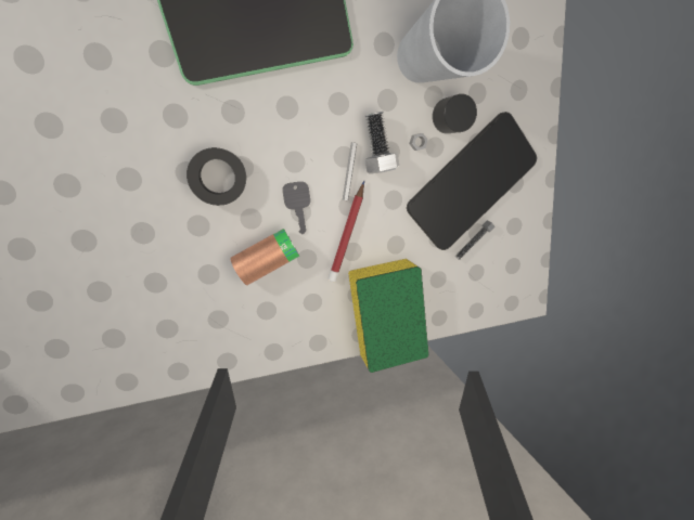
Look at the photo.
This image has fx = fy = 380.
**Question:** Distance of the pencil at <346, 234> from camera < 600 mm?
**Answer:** yes

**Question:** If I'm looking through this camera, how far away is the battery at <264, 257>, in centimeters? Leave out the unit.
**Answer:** 36.9

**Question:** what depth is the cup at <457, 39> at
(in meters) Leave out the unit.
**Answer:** 0.359

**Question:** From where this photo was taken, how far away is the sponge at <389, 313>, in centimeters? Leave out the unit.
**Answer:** 41.1

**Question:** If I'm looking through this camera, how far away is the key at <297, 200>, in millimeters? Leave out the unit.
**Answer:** 392

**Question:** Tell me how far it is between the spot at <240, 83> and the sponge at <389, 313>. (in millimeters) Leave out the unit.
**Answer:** 272

